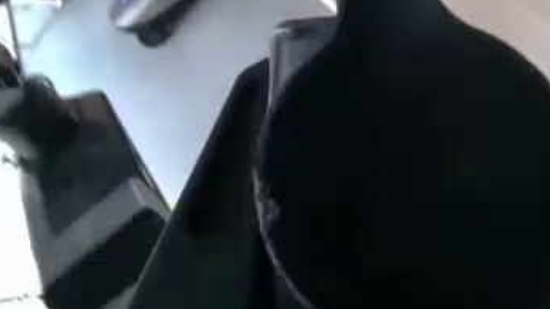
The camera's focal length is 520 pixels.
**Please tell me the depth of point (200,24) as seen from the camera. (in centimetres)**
Depth: 211.0 centimetres.

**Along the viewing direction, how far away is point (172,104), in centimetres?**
About 201.1 centimetres from the camera.

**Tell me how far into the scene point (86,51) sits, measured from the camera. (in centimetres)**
260.6 centimetres.

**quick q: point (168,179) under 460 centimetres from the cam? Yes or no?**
yes

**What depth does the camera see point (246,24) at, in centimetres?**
Its depth is about 193.1 centimetres.

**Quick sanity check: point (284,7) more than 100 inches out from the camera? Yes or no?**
no

